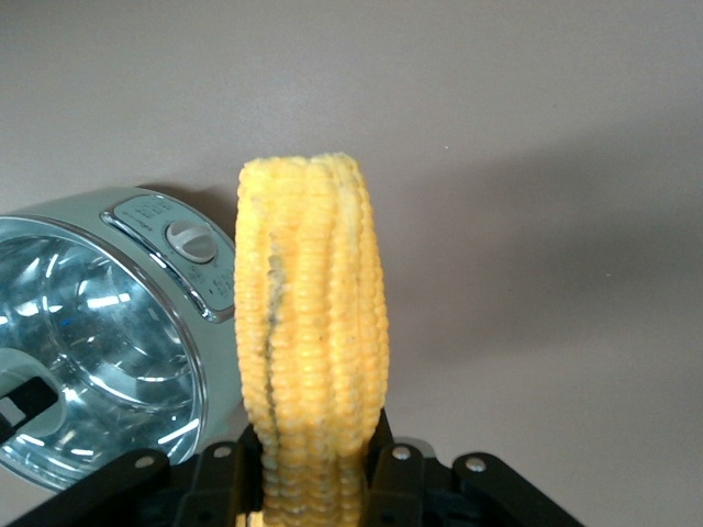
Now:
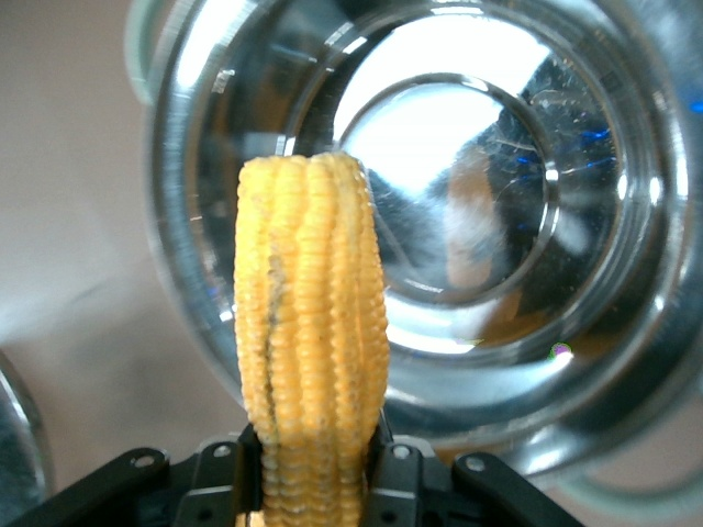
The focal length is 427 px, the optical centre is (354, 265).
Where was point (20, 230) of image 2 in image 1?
out of view
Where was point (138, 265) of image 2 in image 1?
out of view
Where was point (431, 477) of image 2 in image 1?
on the gripper
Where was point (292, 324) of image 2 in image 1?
moved
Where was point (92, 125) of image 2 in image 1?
out of view
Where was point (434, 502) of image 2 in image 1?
on the gripper
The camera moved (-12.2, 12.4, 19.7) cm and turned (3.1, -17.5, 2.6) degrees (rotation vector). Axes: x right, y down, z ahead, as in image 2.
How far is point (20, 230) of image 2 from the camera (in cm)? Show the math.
In image 1: out of view, so can't triangulate
Estimated depth ≈ 48.8 cm
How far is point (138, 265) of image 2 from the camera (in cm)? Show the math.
In image 1: out of view, so can't triangulate
Estimated depth ≈ 41.8 cm
